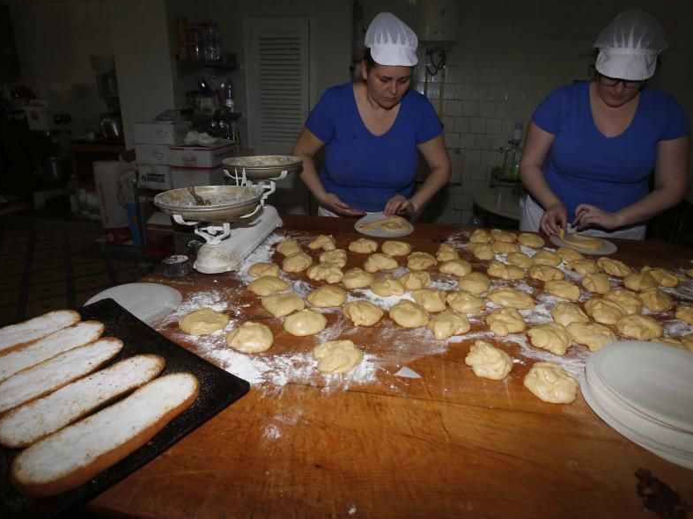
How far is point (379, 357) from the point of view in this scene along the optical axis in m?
1.28

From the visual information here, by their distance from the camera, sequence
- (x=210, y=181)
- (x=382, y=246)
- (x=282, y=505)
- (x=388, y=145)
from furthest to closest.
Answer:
(x=210, y=181)
(x=388, y=145)
(x=382, y=246)
(x=282, y=505)

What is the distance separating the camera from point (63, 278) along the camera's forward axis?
4577mm

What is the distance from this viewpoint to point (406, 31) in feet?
7.30

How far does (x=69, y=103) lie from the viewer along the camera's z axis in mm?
6259

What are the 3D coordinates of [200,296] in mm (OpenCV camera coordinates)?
(-544, 139, 1592)

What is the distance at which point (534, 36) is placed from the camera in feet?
15.8

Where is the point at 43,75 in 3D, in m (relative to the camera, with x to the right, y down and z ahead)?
(-4.74, -2.89, 6.67)

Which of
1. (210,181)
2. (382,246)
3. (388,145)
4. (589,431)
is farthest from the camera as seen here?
(210,181)

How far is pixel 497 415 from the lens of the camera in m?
1.06

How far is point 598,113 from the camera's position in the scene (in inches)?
86.7

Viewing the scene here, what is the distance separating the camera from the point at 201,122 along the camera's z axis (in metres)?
5.20

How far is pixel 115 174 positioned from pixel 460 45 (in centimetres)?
436

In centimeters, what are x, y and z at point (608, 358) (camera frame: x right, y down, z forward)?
(71, 27, 113)

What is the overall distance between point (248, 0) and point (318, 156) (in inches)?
81.6

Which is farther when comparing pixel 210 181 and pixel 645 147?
pixel 210 181

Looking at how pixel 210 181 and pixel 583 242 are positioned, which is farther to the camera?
pixel 210 181

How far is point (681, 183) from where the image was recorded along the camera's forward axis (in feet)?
7.11

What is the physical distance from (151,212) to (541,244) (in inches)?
164

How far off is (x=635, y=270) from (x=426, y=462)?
1.55 metres

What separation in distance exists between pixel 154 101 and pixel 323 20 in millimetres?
2232

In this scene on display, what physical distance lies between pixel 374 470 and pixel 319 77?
5.16 meters

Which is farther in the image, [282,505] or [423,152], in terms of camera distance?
[423,152]
